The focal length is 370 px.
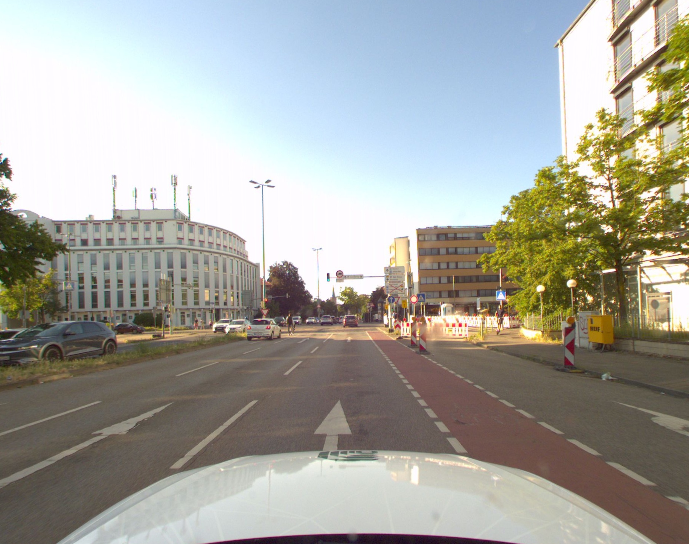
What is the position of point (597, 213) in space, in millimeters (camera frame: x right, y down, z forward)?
(9538, -2121, 14141)

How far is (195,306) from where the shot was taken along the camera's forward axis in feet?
239

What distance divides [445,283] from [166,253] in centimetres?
5494

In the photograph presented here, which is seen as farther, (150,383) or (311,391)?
(150,383)

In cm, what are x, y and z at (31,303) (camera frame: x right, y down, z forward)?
(-4405, 444, 5093)

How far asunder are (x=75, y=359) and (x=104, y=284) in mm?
76714

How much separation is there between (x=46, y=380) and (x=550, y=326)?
823 inches

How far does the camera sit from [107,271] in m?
70.4

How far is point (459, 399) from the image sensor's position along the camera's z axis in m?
6.39

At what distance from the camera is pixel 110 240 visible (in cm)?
7240

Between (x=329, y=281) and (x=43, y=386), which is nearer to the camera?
(x=43, y=386)

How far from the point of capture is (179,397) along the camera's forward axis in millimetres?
6891

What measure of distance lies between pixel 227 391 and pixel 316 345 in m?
11.6

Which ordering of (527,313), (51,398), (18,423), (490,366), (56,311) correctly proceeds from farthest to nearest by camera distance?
1. (56,311)
2. (527,313)
3. (490,366)
4. (51,398)
5. (18,423)

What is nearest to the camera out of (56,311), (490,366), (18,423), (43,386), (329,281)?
(18,423)

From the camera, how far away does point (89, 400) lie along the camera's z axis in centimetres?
682

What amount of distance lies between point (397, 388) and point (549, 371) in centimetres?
489

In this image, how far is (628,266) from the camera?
53.8ft

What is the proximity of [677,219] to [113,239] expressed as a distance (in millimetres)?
82359

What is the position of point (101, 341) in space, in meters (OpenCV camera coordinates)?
(-9.86, 2.82, 14.56)

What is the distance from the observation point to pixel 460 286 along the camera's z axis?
72371mm

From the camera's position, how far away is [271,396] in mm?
6940

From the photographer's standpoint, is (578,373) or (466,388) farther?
(578,373)
